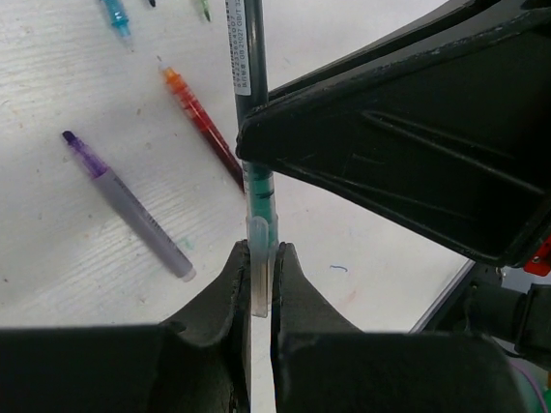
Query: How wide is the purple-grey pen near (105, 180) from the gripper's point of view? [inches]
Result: 0.5 in
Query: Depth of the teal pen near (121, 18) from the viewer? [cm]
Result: 18.7 cm
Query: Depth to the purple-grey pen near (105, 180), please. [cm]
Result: 19.2 cm
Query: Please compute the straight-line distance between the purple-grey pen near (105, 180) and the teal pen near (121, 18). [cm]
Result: 8.2 cm
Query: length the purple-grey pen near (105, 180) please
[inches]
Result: 4.3 in
